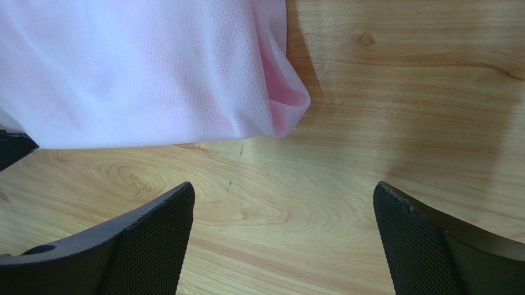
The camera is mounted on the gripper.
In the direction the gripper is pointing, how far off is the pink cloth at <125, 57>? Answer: ~5 centimeters
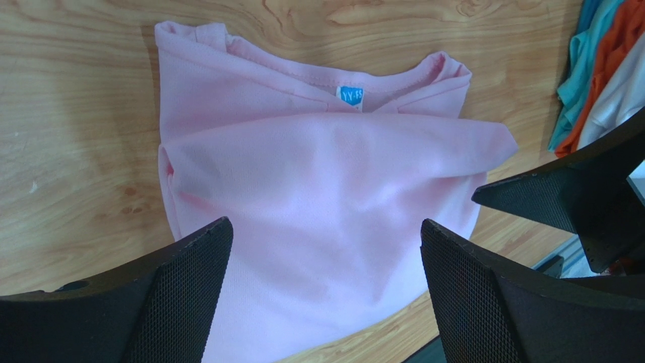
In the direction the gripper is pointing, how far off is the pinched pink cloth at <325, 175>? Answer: ~6 centimeters
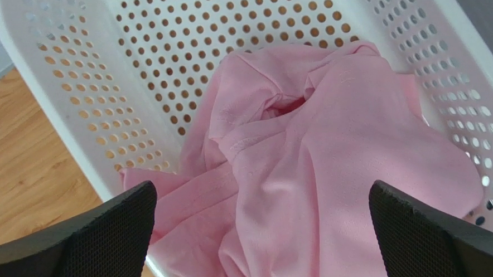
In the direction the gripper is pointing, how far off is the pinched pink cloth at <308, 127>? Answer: ~7 centimeters
